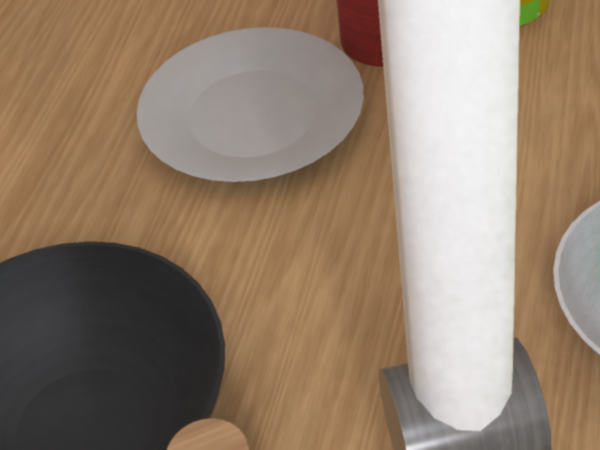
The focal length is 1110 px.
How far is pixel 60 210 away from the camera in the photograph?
0.813 m

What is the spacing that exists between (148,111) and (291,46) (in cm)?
12.8

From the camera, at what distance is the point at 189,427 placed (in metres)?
0.408

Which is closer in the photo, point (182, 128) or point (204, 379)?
point (204, 379)

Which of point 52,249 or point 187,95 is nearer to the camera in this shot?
point 52,249

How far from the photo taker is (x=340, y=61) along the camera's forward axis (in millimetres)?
867

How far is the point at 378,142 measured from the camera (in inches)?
32.52

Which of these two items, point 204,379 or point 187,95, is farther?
point 187,95

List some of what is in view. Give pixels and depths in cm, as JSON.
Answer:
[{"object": "plate", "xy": [249, 104], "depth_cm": 86.3}]

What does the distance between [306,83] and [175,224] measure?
16.4 centimetres

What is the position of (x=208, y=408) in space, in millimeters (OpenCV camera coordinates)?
(-50, 100, 611)

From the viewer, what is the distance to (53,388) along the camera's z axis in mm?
704

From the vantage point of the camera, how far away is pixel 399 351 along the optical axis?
2.296 feet

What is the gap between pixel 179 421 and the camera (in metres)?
0.665

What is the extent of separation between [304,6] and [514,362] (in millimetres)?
569

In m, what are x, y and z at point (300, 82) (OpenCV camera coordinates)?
(0.000, -0.111, 0.874)

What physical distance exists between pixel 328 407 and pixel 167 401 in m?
0.099

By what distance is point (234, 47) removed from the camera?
897mm
